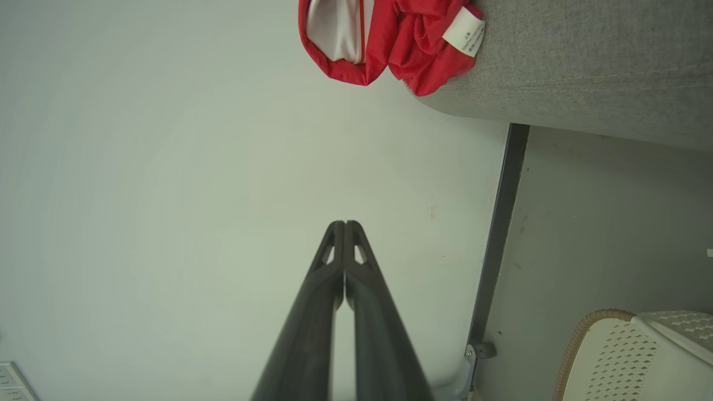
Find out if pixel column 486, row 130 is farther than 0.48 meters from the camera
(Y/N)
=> Y
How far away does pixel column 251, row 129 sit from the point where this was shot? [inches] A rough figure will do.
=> About 21 inches
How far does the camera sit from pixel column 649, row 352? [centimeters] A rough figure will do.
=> About 36 centimeters
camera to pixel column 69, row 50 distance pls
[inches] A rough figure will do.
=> About 17 inches
